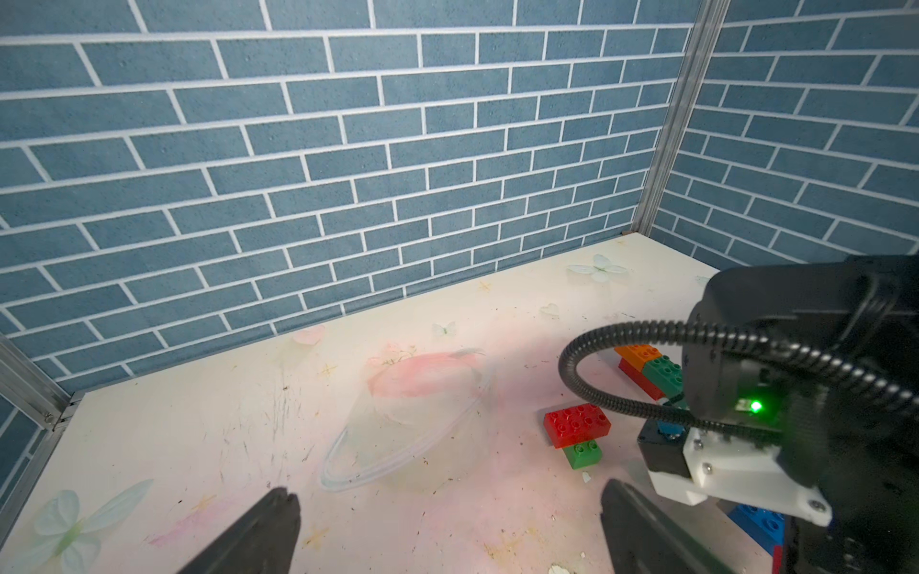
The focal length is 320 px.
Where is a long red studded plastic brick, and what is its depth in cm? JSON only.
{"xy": [579, 423], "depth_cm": 35.4}
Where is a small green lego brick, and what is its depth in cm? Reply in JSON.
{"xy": [582, 453], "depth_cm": 34.8}
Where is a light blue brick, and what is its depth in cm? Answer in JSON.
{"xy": [177, 148], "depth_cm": 39.5}
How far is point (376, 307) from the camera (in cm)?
58.5
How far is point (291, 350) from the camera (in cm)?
51.0
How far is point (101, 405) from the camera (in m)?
0.444
